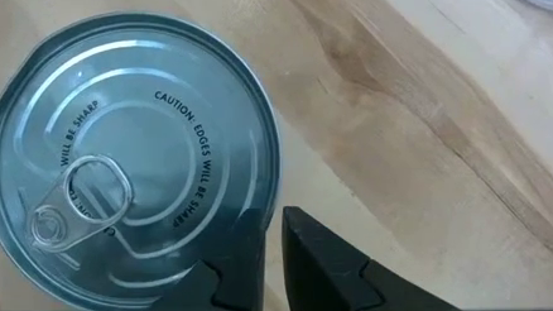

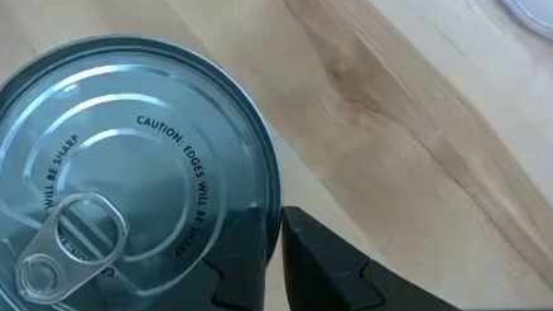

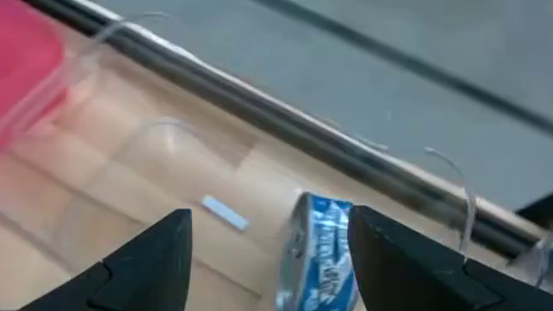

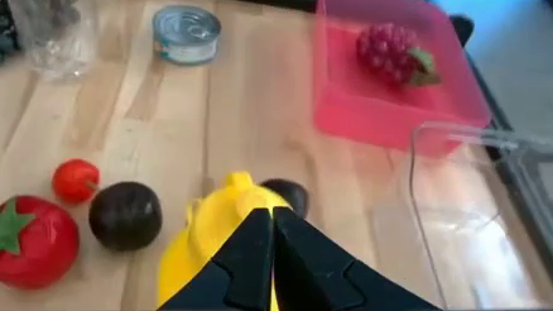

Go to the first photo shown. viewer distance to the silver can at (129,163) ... 0.124 m.
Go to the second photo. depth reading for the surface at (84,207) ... 0.118 m.
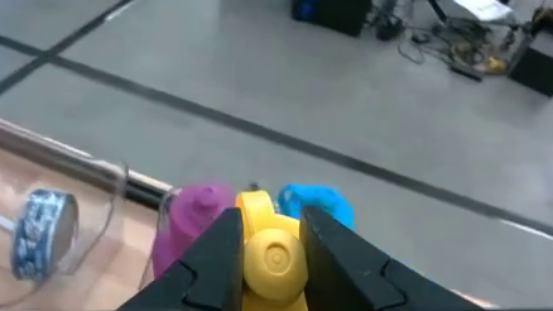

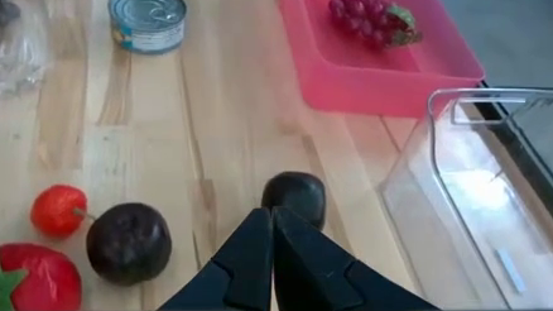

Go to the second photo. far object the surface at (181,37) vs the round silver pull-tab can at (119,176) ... The surface at (181,37).
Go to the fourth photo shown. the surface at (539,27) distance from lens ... 2.963 m.
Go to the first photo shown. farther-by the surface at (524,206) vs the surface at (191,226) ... 0.026 m.
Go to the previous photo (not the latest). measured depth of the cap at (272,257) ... 0.095 m.
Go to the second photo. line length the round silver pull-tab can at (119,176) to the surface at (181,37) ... 0.054 m.
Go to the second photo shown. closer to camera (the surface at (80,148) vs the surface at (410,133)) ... The surface at (80,148).
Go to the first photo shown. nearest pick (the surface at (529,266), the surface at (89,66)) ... The surface at (89,66).
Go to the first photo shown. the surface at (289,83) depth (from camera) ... 0.150 m.
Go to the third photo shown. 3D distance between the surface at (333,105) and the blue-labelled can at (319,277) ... 1.296 m.
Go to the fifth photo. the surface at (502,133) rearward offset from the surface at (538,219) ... 0.403 m.
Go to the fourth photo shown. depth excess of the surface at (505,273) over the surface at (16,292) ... 0.127 m.
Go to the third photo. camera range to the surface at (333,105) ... 1.488 m.
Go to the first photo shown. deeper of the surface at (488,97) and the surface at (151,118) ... The surface at (488,97).
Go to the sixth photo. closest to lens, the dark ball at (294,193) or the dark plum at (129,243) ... The dark plum.
